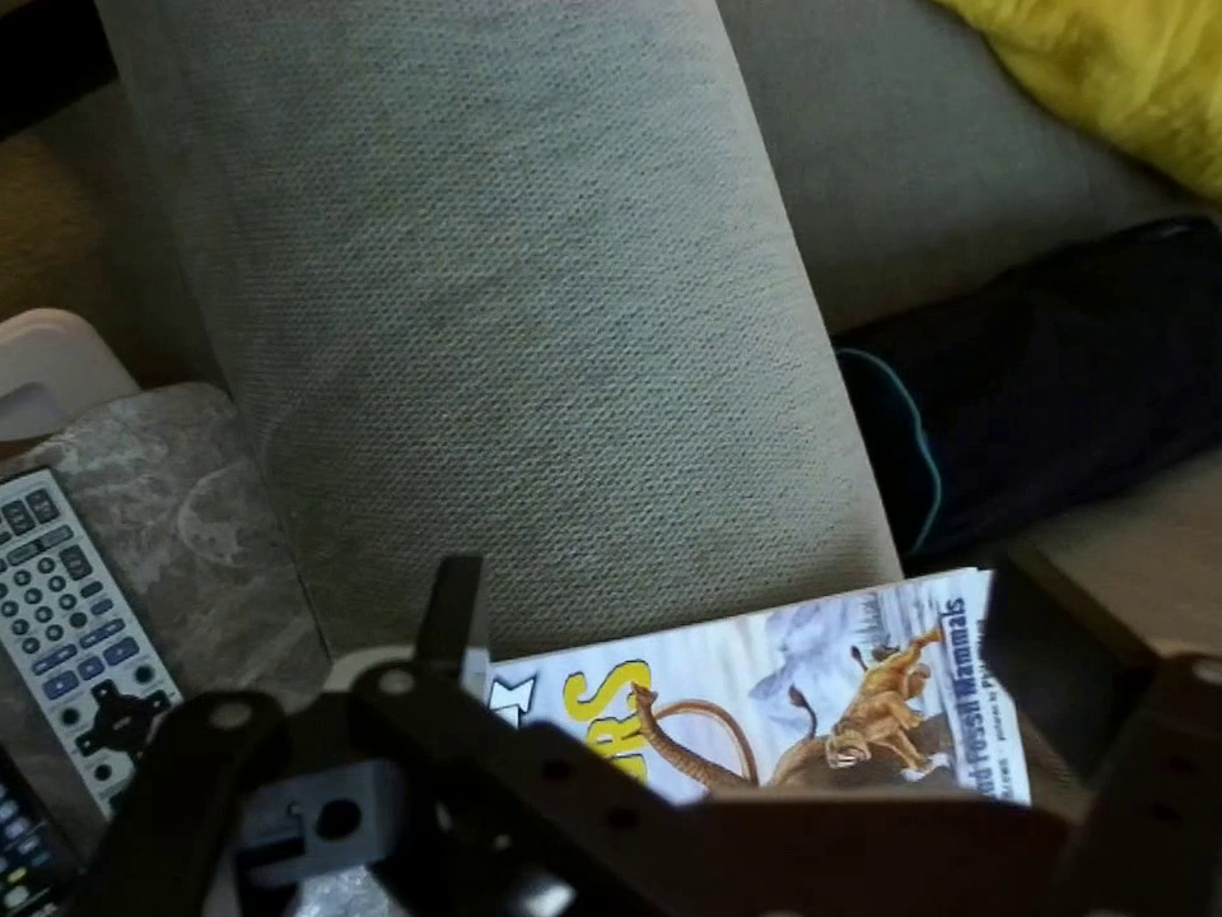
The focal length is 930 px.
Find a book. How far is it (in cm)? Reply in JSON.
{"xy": [828, 701], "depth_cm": 35.7}
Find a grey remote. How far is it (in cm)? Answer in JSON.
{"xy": [56, 625], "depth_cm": 39.6}
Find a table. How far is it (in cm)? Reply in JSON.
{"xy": [190, 497], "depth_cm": 43.4}
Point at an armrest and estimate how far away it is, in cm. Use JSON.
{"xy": [509, 317], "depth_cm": 33.7}
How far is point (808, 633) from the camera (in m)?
0.36
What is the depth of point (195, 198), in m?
0.36
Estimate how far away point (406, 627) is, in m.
0.35
